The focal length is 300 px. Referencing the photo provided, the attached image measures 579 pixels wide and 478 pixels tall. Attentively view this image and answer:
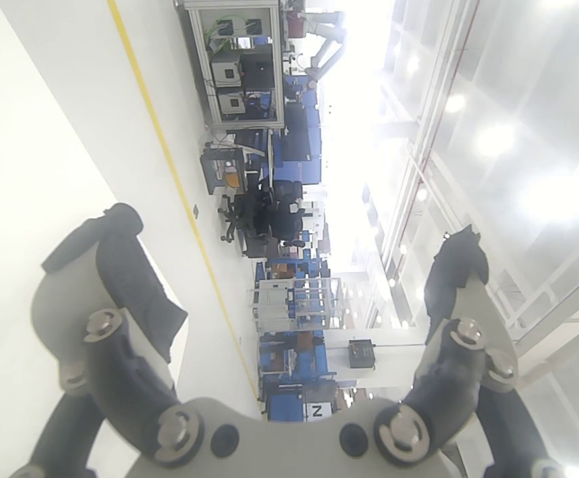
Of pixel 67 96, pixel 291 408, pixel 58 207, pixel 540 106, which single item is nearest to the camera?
pixel 58 207

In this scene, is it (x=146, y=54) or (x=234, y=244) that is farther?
(x=234, y=244)

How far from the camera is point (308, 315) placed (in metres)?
6.555

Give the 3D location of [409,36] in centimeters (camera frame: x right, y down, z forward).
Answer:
(273.2, -460.1, 650.8)

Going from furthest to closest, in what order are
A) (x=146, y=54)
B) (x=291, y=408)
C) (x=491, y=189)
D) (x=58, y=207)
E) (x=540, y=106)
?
(x=291, y=408)
(x=491, y=189)
(x=540, y=106)
(x=146, y=54)
(x=58, y=207)

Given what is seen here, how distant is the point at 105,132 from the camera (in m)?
1.585

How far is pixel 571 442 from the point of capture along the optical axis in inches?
189.76

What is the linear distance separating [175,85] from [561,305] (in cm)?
587.8

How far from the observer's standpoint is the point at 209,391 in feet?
10.570

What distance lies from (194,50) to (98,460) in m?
3.182

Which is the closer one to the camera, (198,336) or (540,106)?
(198,336)

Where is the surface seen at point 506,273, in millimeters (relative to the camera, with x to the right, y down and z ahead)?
(4114, 635, 5581)

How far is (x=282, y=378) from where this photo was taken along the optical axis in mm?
6192

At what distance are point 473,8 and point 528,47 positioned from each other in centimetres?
152.8

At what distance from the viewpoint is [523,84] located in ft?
14.678

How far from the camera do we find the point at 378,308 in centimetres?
790.9

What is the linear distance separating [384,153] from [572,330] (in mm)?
5062

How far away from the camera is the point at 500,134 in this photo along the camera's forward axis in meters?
5.012

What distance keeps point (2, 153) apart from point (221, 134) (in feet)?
10.419

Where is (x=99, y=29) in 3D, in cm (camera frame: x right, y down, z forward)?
(-98.0, -108.4, 153.2)

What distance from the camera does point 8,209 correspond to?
36.6 cm

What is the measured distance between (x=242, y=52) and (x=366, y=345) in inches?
246.77

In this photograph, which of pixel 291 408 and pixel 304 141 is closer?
pixel 304 141
